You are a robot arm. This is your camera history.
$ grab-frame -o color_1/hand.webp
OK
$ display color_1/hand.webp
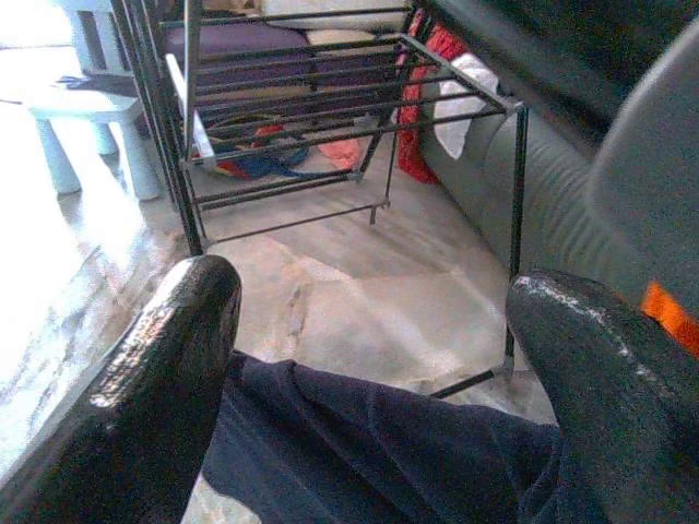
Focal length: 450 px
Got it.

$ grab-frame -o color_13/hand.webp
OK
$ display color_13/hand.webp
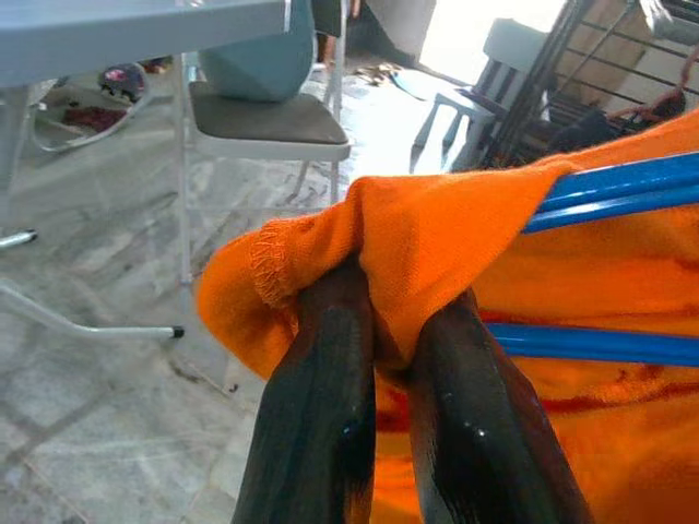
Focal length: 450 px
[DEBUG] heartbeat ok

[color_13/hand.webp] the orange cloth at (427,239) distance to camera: 7.1 centimeters
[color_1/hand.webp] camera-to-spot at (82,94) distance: 115.6 centimeters
